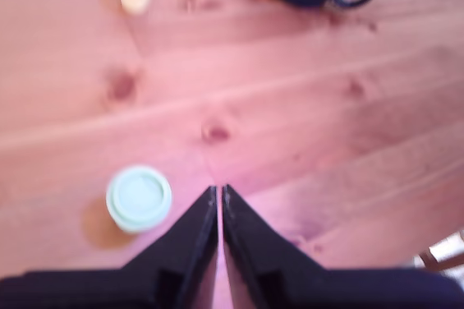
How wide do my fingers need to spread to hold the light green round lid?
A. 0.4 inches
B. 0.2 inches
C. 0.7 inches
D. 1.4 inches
D
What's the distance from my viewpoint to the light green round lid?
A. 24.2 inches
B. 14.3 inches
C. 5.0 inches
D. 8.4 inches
D
